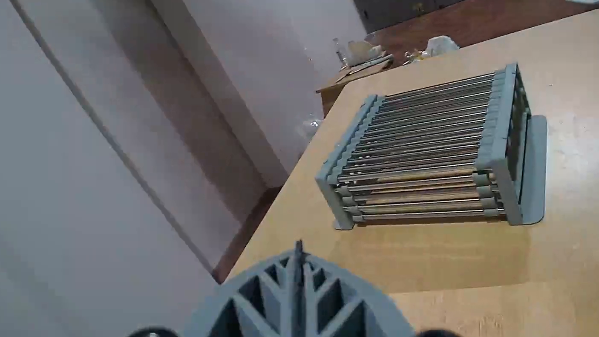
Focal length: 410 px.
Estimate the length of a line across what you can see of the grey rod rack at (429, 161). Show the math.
Actual span ≈ 27.3 cm
Opposite edges: (333, 149), (545, 143)
Span in pixels = √((545 − 333)² + (149 − 143)²) = 212 px
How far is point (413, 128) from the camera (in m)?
0.53
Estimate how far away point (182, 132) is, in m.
2.04
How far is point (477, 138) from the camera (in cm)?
44.4
